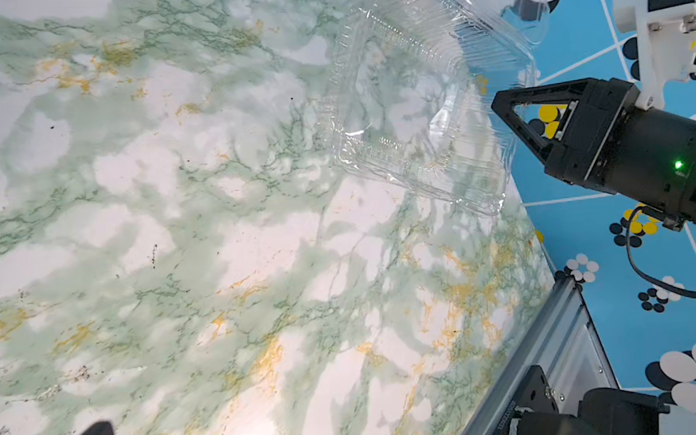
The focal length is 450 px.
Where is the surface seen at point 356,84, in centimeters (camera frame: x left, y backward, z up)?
(-0.9, -48.9, 14.0)

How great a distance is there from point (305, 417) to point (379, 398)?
0.085 m

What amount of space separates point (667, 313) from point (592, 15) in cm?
42.6

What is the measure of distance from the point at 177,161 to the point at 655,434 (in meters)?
0.464

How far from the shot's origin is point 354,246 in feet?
1.414

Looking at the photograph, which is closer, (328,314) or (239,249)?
(239,249)

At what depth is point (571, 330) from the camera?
71.3 cm

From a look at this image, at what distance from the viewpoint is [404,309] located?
0.461 m

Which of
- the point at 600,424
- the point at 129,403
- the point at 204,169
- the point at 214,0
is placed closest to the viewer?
the point at 129,403

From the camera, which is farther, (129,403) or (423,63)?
(423,63)

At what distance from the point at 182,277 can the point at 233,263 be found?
0.041m

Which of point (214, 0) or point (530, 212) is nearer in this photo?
point (214, 0)

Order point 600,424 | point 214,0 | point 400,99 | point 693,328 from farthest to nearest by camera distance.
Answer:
point 693,328
point 400,99
point 600,424
point 214,0

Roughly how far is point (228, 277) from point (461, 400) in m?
0.299

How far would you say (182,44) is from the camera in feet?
1.131

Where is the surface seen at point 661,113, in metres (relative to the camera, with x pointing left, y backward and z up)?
(-0.195, -0.286, 0.062)

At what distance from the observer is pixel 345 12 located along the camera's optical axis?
0.505 meters

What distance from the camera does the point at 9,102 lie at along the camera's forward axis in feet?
0.830

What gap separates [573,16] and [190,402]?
674 mm

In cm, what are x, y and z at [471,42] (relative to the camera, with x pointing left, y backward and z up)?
(-19.8, -72.0, 26.7)

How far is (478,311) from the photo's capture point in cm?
55.5

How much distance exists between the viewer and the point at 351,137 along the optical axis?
462 millimetres

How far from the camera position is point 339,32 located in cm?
48.8
